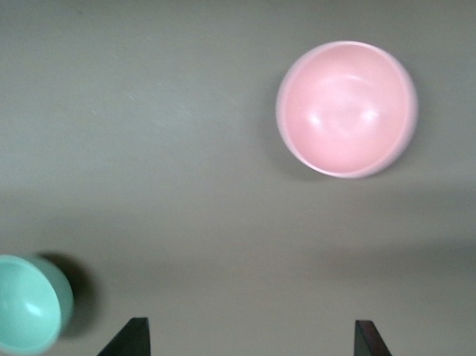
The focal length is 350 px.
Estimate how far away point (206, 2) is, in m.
0.408
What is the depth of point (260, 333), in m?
0.466
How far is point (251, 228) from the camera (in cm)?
44.4
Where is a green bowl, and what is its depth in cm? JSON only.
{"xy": [31, 300], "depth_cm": 48.9}
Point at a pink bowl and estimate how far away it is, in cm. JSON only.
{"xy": [346, 96], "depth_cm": 39.1}
